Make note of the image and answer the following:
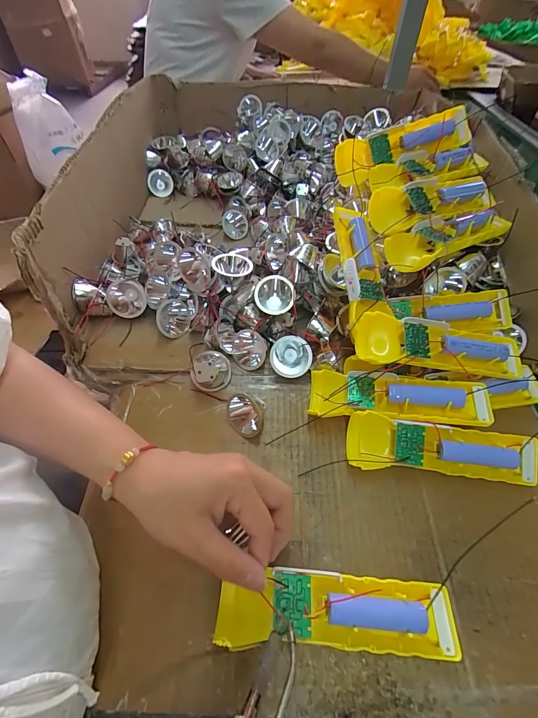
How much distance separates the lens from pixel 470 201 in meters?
0.361

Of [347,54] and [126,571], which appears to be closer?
[126,571]

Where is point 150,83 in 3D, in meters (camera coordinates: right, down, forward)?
(-0.188, -0.435, 0.531)

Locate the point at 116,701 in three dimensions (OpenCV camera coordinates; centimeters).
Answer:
(-9.9, 22.2, 20.7)

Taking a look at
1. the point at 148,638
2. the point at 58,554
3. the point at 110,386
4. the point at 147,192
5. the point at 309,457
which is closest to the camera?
the point at 58,554

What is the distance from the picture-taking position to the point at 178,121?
58.4cm

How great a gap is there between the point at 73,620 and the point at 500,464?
1.071 feet

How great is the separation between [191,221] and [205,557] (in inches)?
19.27

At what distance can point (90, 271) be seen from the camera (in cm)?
37.6

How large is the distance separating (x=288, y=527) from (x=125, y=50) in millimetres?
2334

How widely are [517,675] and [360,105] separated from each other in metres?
0.702

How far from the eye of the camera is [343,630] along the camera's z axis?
0.215 meters

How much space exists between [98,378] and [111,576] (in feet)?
0.626

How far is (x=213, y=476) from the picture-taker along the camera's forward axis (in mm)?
212

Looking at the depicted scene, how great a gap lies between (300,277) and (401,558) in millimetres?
278

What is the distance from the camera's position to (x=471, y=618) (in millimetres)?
231

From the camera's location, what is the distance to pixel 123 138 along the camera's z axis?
46.5 centimetres

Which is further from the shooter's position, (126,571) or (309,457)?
(309,457)

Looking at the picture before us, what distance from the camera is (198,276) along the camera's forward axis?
1.192ft

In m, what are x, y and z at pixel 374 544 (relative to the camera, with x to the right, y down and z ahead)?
(0.084, 0.150, 0.264)

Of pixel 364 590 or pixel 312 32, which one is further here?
pixel 312 32

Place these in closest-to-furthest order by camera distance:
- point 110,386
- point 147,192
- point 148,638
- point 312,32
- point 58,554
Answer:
1. point 58,554
2. point 148,638
3. point 110,386
4. point 147,192
5. point 312,32

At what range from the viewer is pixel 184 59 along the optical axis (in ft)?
2.493
